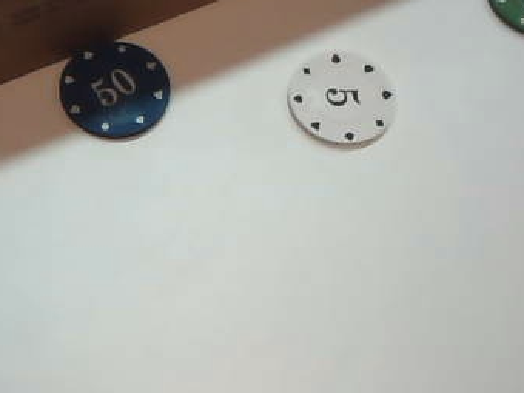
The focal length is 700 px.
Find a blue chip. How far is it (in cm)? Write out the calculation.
Position in the image: (114, 87)
Edges: (60, 90), (168, 90)
Size in pixels = 168 - 60 = 108 px
Physical size ≈ 3.7 cm
Depth = focal length * physical size / size in pixels = 700 * 3.7 / 108 = 24.0 cm
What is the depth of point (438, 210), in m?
0.237
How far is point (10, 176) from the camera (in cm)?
23.0
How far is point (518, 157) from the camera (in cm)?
24.6
